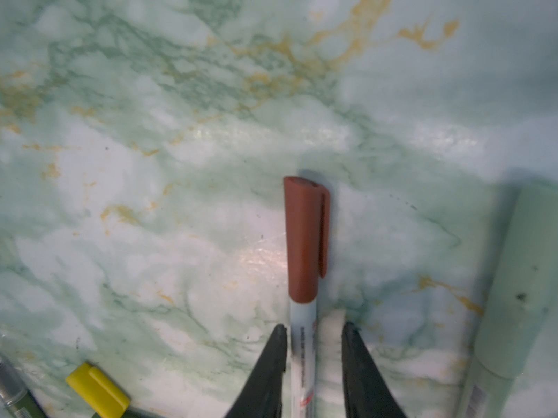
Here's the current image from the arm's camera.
If the picture were reflected across its vertical centre line, is the white pen at pixel (302, 365) then to the right or left of the pale-green capped pen at pixel (525, 289)? -> right
In a mirror-image copy of this photo, is the pale-green capped pen at pixel (525, 289) to the right or left of the white pen at pixel (302, 365)? -> left
Calling sorted(objects, key=lambda o: o.y) on pixel coordinates with y pointing down, which is first, the white pen at pixel (302, 365) or the pale-green capped pen at pixel (525, 289)? -> the pale-green capped pen
